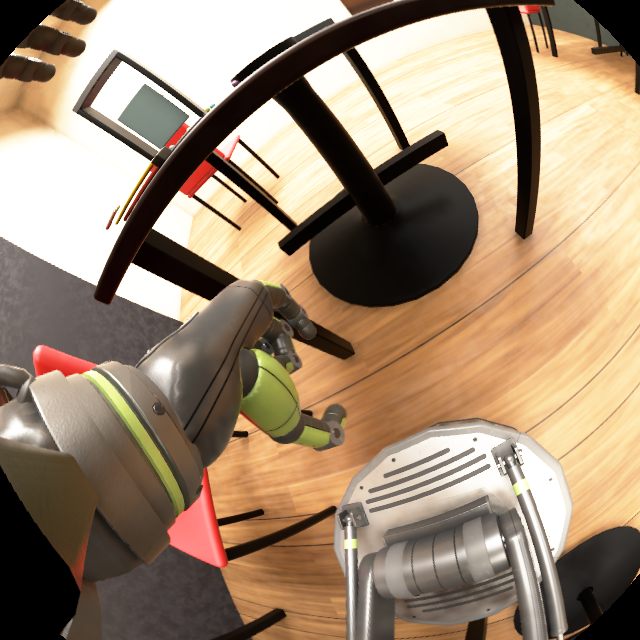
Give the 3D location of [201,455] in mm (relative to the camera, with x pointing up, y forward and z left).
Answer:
(-44, 65, 38)

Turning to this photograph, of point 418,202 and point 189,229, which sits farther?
point 189,229

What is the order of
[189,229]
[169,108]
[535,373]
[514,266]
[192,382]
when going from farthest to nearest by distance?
[189,229] → [514,266] → [535,373] → [169,108] → [192,382]

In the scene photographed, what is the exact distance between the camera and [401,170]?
0.727 meters

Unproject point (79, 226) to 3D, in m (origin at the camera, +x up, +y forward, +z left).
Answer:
(0.743, 1.180, 1.911)

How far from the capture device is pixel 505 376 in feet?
1.736

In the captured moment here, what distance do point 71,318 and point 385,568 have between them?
171.8 cm

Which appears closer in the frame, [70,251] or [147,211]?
[147,211]

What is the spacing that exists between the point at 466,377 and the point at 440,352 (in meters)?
0.110

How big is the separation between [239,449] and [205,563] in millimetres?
777

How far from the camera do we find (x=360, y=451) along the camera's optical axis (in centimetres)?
69.2

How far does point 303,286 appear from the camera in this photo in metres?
1.077

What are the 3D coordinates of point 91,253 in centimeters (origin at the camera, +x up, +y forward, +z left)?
(50.1, 123.7, 172.2)

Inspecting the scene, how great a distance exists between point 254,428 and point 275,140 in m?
2.695

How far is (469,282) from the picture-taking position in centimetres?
67.3

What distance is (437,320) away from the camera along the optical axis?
2.298ft

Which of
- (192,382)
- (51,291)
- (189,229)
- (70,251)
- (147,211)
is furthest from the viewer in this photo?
(189,229)

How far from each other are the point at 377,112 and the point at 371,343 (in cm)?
169.0

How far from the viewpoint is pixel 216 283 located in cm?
40.4

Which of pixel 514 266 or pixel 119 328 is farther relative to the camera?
pixel 119 328

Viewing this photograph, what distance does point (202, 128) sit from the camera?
0.168 m

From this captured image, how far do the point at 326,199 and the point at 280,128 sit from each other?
1887mm

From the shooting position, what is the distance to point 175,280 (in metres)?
0.364
